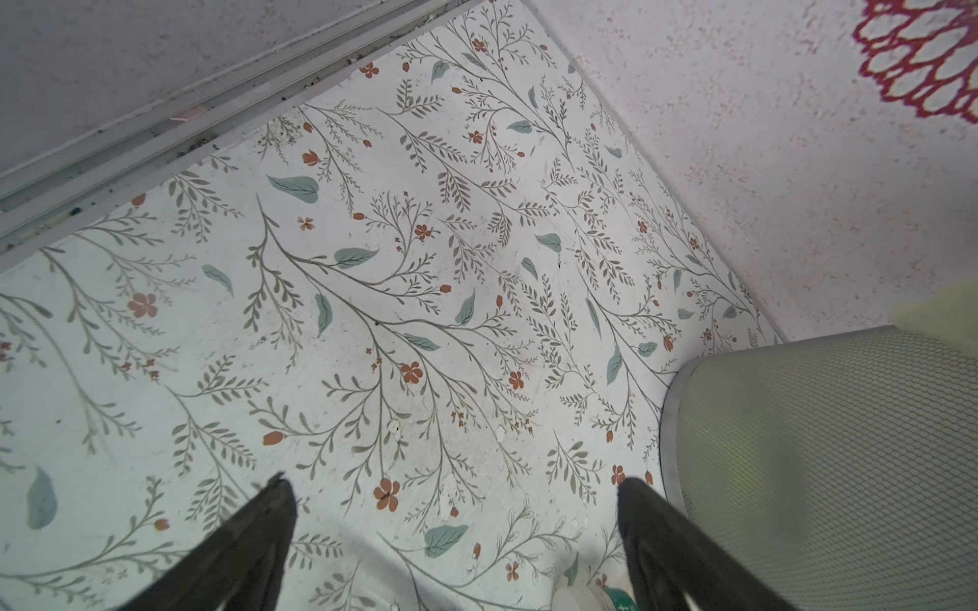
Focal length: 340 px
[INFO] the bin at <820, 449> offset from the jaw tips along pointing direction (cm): 10.3
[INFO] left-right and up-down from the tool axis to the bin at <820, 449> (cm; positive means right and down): 25.1, 10.2
